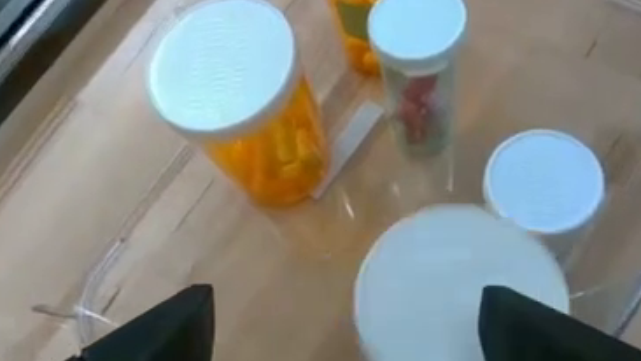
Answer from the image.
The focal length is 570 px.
Going by the picture from the wrist, should the gripper shift up or shift down to point at the small white-capped bottle @ (x=547, y=179)? Up.
Fingertips to the blurred white-capped bottle @ (x=459, y=307), what's the distance? (in m) 0.034m.
Say whether the arm needs to shift left or right to align with the small white-capped bottle @ (x=547, y=179). Right.
What's the distance to the small white-capped bottle @ (x=547, y=179) from the camera position? (in m) 0.136m.
